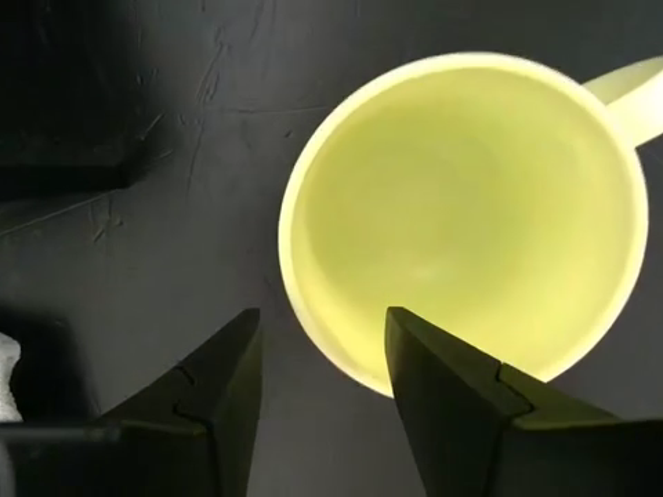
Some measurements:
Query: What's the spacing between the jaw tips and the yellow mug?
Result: 89 millimetres
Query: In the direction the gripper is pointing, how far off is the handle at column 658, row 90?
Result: 14 millimetres
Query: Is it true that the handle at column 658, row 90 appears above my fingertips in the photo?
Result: yes
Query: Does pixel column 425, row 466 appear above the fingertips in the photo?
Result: no
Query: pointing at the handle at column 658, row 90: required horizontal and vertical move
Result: 77 millimetres right / 56 millimetres up
